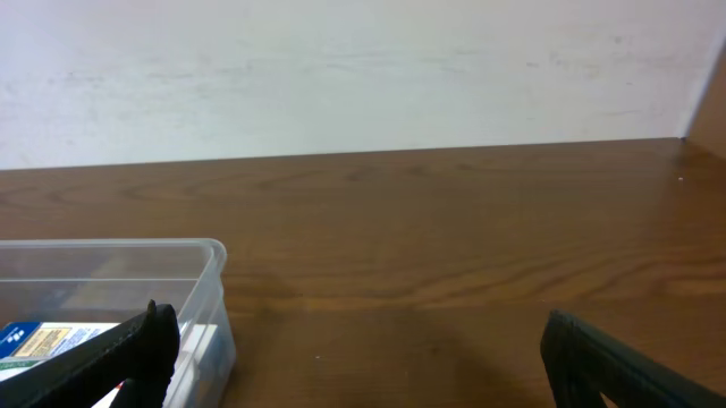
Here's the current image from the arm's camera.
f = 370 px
measured depth of point [203, 205] (meters): 0.493
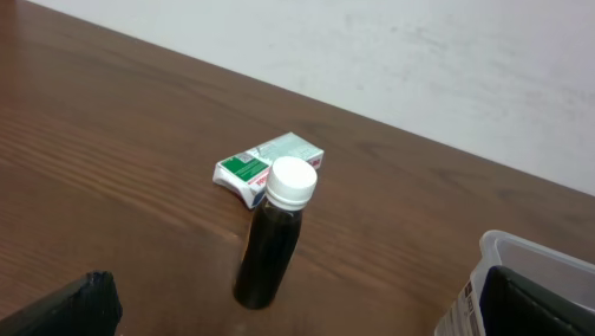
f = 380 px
measured depth of point [11, 194] (meters): 0.298
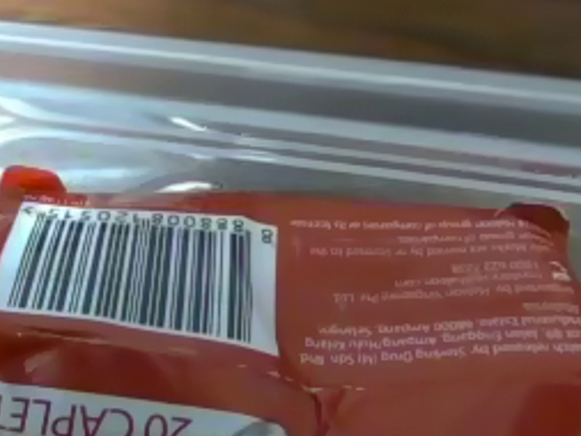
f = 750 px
measured depth of point [40, 338] (meters): 0.068
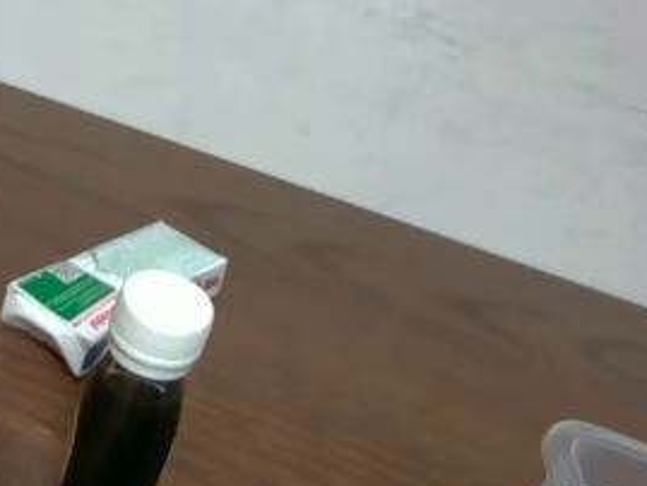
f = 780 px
measured depth of point [412, 326] (meters): 0.513
